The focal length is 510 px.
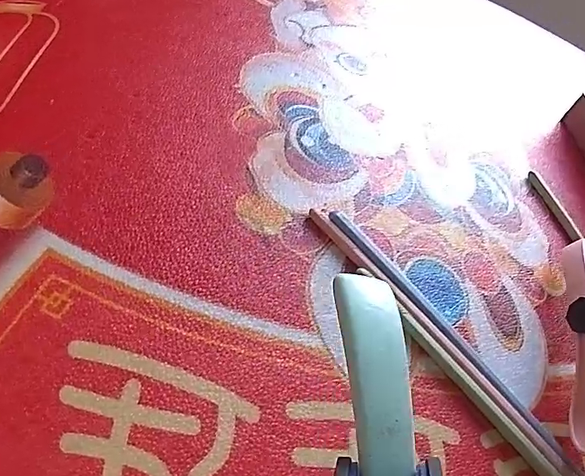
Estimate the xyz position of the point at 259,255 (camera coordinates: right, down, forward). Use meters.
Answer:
(-0.014, 0.007, 0.224)

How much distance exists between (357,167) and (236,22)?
15.7cm

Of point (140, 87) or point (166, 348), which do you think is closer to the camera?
point (166, 348)

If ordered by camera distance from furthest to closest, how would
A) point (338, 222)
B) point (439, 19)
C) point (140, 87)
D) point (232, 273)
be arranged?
point (439, 19), point (140, 87), point (338, 222), point (232, 273)

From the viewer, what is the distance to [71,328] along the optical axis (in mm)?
177

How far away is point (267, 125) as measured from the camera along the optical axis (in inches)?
11.16

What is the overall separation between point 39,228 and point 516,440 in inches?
8.90

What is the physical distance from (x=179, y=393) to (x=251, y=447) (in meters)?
0.03

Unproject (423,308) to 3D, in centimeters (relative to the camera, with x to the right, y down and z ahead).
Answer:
(6.0, 3.1, 22.7)

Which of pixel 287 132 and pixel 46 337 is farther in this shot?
pixel 287 132

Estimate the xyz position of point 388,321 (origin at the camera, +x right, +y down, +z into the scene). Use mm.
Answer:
(24, 21, 127)

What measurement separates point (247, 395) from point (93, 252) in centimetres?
8.6

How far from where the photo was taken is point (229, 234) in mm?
226

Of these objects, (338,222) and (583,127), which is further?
(583,127)

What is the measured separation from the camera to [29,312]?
17.6cm

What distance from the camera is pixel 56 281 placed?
18.8cm

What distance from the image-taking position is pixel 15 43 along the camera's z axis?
0.27m

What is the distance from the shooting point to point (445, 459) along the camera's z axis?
0.19 metres

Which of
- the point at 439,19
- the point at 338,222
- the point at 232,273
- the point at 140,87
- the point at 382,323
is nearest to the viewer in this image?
the point at 382,323

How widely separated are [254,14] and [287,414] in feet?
0.99

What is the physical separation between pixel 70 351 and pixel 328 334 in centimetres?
10.4

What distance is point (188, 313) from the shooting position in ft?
0.64

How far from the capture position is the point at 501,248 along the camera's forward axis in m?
0.28
